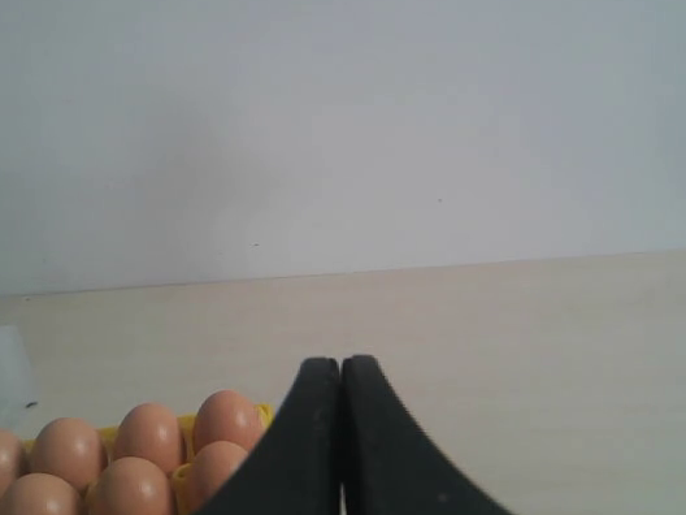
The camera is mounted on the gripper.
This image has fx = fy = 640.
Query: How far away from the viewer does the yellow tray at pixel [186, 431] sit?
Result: 394 millimeters
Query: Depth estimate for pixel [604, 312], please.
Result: 609 millimeters
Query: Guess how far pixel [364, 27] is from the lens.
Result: 609 millimeters
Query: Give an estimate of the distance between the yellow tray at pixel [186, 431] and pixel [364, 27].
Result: 407 millimeters
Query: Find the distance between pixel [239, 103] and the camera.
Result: 641 millimeters
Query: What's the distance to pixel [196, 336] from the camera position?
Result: 623 millimeters
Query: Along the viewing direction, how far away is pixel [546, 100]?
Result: 643 millimeters
